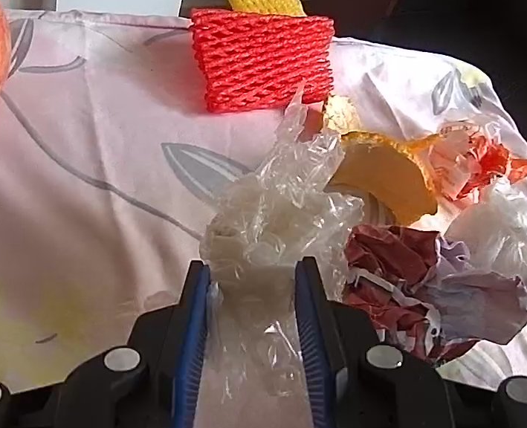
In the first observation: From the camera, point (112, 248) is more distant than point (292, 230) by 5 centimeters.
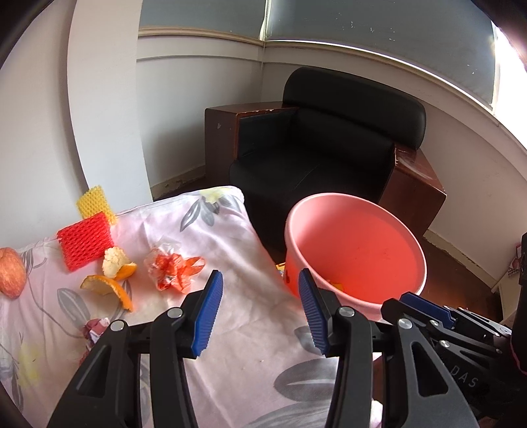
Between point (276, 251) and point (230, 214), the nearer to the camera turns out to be point (230, 214).
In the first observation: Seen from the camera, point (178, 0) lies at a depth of 84 centimeters.
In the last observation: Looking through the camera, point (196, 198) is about 31 centimeters away.
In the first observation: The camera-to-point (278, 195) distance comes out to 14 centimeters.
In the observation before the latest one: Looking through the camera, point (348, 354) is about 9 centimeters away.
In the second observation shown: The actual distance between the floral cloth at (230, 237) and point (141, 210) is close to 15 centimeters.
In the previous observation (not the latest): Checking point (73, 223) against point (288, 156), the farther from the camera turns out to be point (73, 223).
